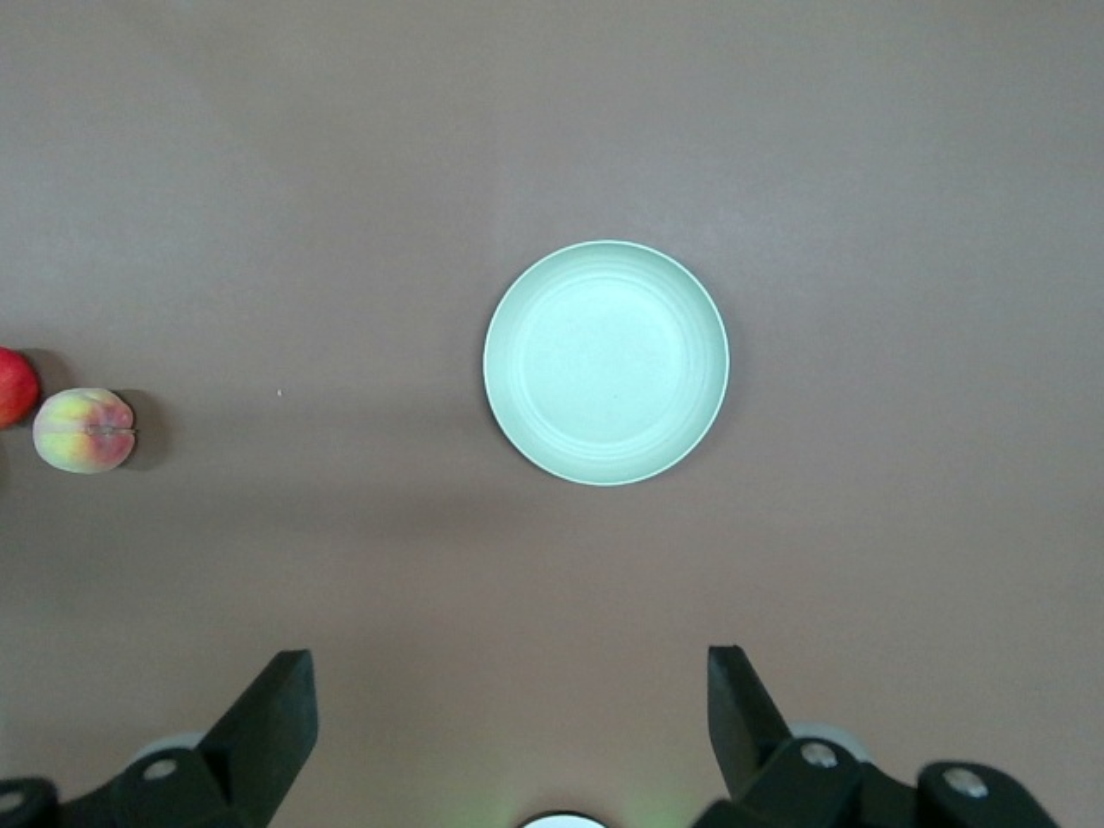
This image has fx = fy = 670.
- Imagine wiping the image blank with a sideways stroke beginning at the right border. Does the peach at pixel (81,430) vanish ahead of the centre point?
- No
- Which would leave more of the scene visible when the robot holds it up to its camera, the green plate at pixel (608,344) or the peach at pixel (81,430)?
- The peach
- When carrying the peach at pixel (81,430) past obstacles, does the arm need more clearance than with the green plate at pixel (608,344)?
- No
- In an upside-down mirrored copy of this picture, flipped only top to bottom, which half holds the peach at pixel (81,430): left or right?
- Left
